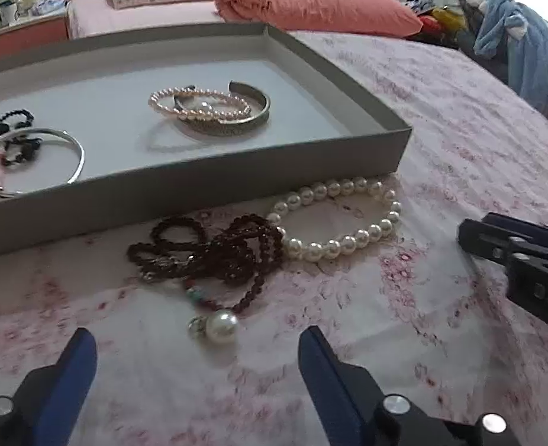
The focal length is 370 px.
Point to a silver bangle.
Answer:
[58, 154]

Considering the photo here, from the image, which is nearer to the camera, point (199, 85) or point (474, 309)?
point (474, 309)

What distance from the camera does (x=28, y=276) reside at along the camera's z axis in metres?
0.136

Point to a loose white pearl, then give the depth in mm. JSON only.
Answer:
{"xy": [221, 327], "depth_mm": 130}

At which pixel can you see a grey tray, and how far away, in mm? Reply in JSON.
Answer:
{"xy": [342, 154], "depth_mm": 192}

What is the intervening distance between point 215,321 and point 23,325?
0.081 metres

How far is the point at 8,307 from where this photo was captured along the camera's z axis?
12.3 centimetres

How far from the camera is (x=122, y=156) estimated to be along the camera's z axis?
0.653 ft

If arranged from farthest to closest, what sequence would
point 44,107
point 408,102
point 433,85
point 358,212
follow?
point 433,85 > point 408,102 > point 44,107 > point 358,212

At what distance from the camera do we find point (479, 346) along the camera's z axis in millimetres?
153

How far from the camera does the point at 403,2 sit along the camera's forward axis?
82.84 inches

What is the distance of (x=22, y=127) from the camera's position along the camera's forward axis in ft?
0.646

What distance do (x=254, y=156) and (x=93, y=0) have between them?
6.404ft

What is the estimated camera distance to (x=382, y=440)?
68 mm

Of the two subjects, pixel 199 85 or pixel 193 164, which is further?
pixel 199 85

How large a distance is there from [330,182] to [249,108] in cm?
8.6

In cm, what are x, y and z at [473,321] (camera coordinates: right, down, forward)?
(10.5, 4.7, 16.2)

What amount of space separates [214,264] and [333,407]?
86 mm

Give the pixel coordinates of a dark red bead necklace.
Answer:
(209, 254)

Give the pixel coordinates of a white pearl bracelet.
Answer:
(339, 219)

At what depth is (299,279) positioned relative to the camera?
0.162 metres

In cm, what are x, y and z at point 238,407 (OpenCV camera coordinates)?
(-1.1, 6.6, 11.8)
